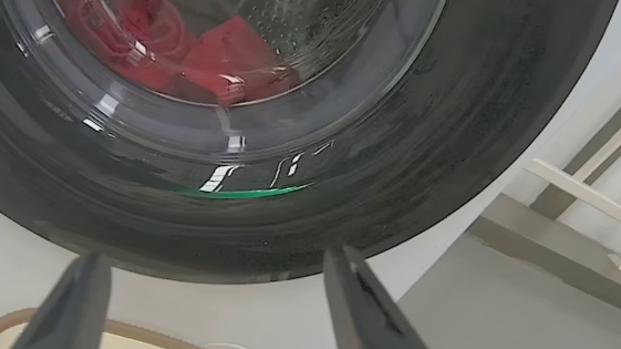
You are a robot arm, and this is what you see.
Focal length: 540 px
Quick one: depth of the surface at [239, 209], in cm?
38.2cm.
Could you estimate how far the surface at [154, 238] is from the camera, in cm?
37.7cm.
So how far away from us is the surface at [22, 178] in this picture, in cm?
34.1cm.
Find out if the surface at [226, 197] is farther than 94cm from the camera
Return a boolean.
False
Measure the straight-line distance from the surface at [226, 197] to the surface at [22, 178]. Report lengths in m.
0.141m.
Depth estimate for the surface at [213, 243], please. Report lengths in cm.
38.6cm.
